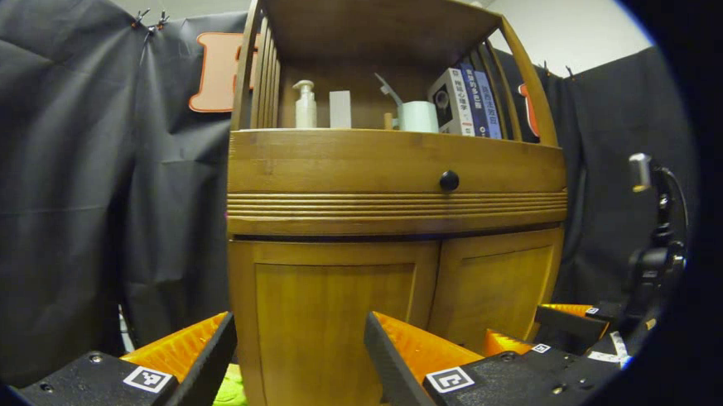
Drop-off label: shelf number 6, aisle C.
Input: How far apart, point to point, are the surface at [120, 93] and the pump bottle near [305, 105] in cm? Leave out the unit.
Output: 50.5
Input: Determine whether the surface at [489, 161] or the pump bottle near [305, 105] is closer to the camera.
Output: surface at [489, 161]
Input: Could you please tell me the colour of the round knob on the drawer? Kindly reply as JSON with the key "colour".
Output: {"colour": "black"}
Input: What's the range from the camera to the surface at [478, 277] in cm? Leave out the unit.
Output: 35.5
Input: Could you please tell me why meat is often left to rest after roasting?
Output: Resting lets the juices settle back through the meat, so it stays moist when it is carved.
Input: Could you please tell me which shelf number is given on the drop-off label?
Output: The label gives shelf number 6.
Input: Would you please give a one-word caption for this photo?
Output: Cabinet
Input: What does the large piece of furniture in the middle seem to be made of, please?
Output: It seems to be made of wood.
